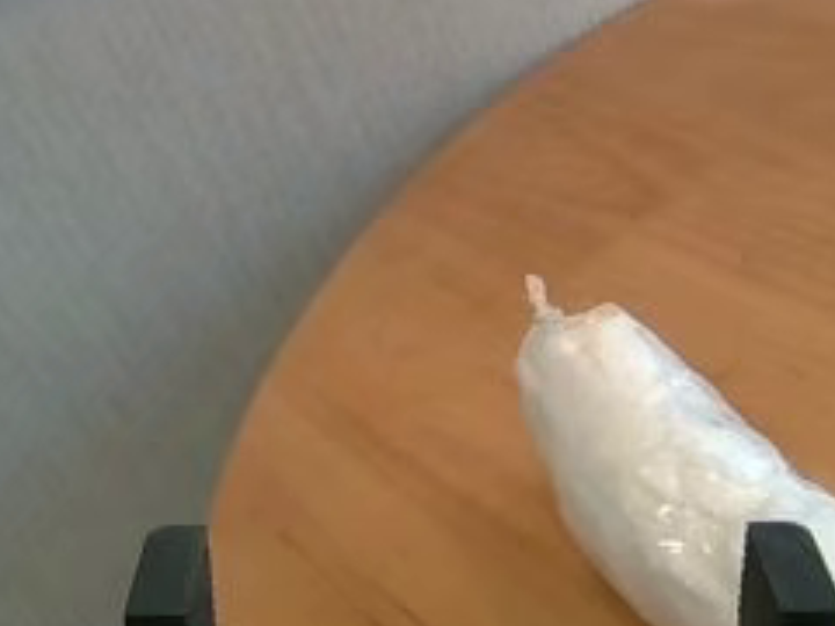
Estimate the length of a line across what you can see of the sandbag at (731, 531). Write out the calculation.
Real size ≈ 4.4 cm
Endpoints: (650, 624), (791, 465)
Size in pixels = √((791 - 650)² + (624 - 465)²) = 213 px
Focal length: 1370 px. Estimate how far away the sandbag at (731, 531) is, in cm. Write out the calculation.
Depth = focal length × real size / size in pixels = 1370 × 4.4 / 213 = 28.3 cm
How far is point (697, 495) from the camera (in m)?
0.283
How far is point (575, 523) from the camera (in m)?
0.307
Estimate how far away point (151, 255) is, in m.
0.534
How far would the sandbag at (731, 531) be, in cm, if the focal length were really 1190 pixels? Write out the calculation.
Depth = focal length × real size / size in pixels = 1190 × 4.4 / 213 = 24.6 cm
